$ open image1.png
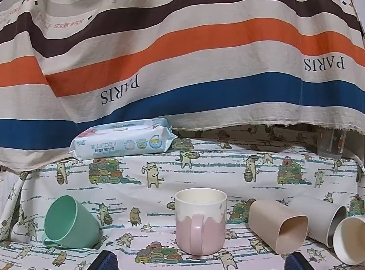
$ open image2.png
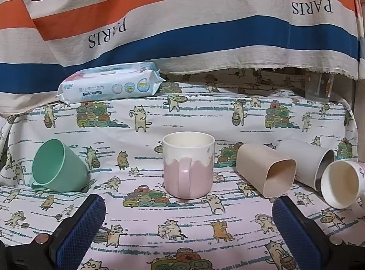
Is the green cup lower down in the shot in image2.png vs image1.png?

no

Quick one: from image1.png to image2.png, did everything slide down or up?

up

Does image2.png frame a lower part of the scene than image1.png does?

yes

